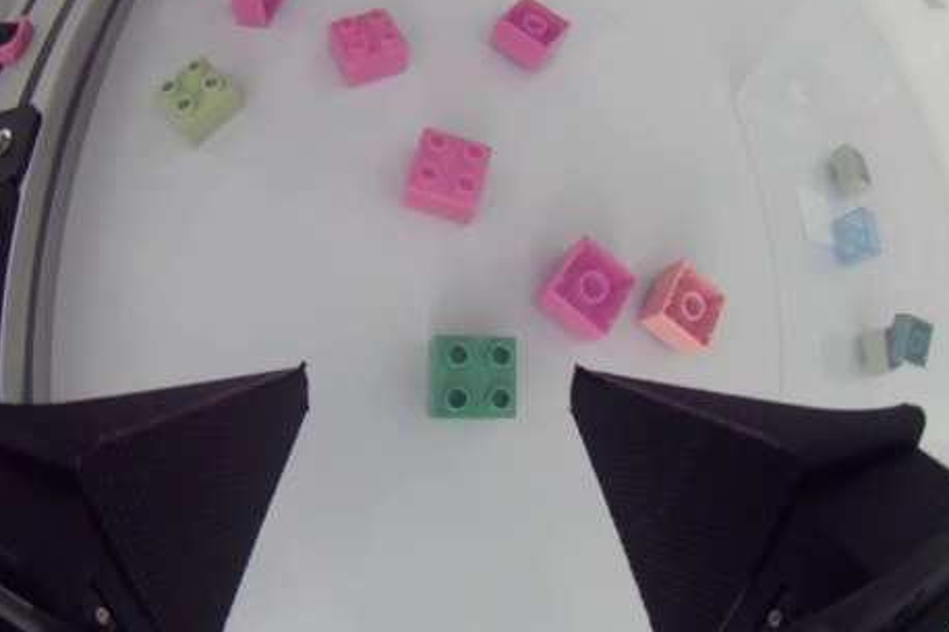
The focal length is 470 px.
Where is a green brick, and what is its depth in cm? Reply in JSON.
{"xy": [473, 374], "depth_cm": 17.2}
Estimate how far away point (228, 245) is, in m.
0.190
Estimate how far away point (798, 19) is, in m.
0.187
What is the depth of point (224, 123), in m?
0.206
